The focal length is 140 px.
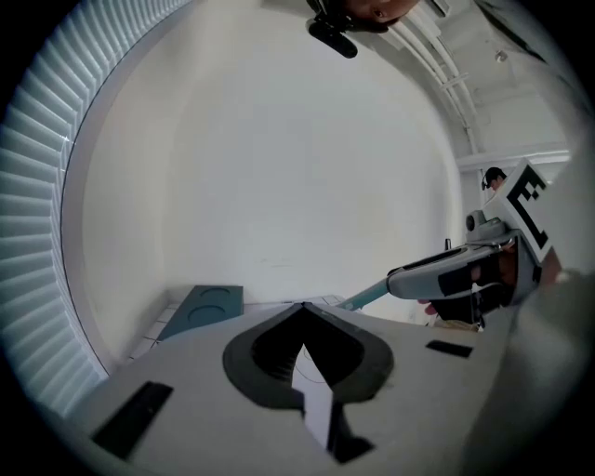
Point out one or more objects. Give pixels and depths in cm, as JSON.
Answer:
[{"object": "knife", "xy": [367, 297], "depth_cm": 14.9}]

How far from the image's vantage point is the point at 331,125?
1.531 feet

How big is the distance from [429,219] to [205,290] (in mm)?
1271

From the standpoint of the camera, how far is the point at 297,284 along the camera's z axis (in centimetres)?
46.5

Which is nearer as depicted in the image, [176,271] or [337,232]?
[176,271]

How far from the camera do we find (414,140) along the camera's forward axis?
0.684 m

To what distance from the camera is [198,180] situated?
0.339 metres

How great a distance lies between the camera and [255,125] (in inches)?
14.78

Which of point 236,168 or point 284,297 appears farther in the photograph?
point 284,297

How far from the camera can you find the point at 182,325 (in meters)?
0.187

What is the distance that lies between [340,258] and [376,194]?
1.098 ft

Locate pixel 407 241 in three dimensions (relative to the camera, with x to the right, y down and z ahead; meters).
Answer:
(0.605, 0.020, 0.667)

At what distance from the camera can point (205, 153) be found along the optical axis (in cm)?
33.6

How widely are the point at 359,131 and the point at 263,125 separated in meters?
0.424

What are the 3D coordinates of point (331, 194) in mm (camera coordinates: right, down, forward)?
(117, -155, 486)

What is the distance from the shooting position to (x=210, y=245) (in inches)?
14.43

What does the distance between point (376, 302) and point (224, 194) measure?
72.9cm
